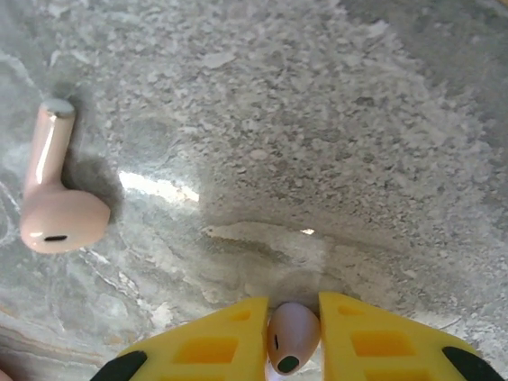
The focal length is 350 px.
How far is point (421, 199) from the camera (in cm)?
7.8
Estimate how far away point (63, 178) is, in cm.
7.8
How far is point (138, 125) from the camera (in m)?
0.072
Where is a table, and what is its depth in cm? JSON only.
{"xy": [378, 123], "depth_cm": 7.0}
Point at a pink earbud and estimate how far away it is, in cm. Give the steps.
Pixel: (293, 340)
Endpoints: (293, 302), (293, 373)
Span in the image = 373 − 302 = 71 px
Real span ≈ 1.7 cm
Depth = focal length × real span ÷ span in the image = 350 × 1.7 ÷ 71 = 8.4 cm
